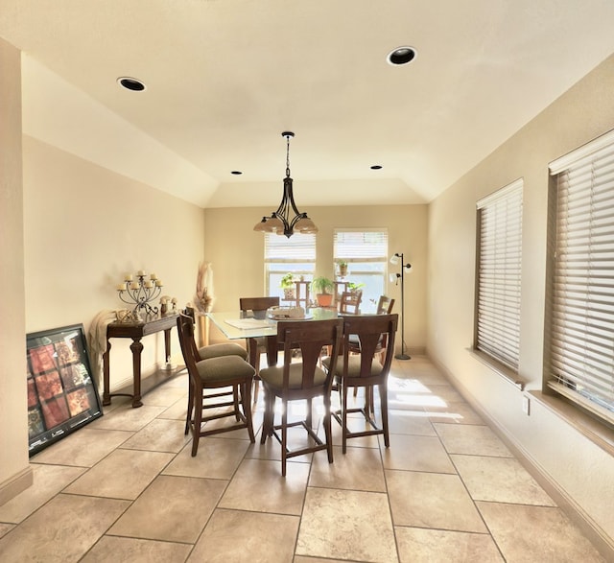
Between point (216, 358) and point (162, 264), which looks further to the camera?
point (162, 264)

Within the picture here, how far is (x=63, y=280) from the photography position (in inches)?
117

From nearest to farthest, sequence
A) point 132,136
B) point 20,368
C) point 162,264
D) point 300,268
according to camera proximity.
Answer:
point 20,368
point 132,136
point 162,264
point 300,268

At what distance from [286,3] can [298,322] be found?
171 cm

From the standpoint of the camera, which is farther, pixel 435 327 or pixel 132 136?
pixel 435 327

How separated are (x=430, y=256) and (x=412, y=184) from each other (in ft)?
3.73

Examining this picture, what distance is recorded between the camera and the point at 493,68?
6.80 feet

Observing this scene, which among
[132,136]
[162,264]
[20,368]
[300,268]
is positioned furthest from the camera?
[300,268]

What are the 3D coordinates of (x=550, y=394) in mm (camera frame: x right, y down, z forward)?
(1561, 726, 2184)

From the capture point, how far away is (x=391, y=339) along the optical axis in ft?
8.38

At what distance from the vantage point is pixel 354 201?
5527 millimetres

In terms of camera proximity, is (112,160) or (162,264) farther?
(162,264)

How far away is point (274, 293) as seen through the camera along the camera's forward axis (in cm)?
586

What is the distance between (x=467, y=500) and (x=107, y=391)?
3221 mm

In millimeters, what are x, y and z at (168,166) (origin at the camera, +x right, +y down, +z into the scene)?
(-1658, -1377, 4070)

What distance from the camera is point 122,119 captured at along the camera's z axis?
117 inches

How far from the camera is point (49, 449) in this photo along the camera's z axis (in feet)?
8.36

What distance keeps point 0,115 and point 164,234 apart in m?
2.71

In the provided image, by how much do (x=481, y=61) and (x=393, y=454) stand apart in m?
2.68

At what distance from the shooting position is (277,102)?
2.67 metres

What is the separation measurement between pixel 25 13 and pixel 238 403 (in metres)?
2.92

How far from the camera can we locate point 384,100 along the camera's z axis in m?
2.62

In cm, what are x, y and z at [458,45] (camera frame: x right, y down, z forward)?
(85, -133, 192)
